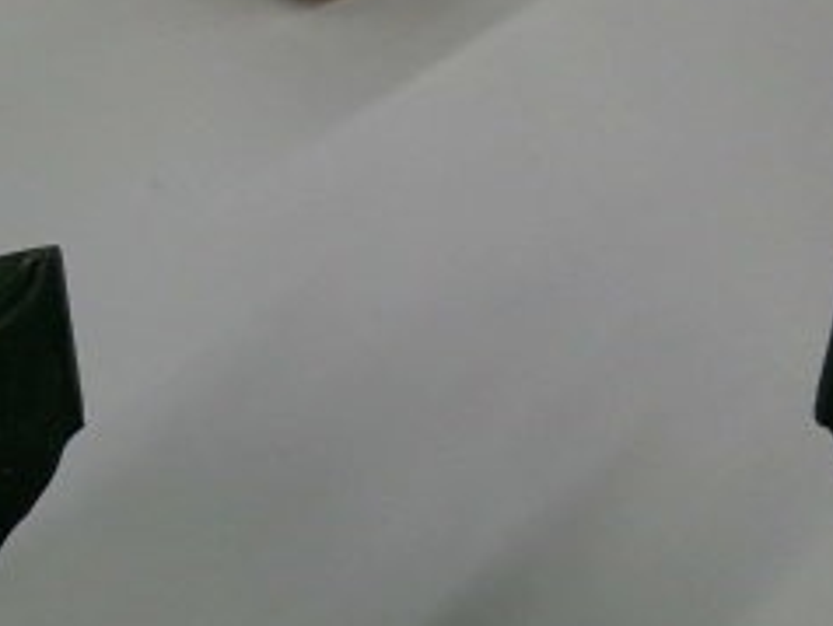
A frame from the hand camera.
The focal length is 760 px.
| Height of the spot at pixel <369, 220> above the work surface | 0.000m |
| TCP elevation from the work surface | 0.075m |
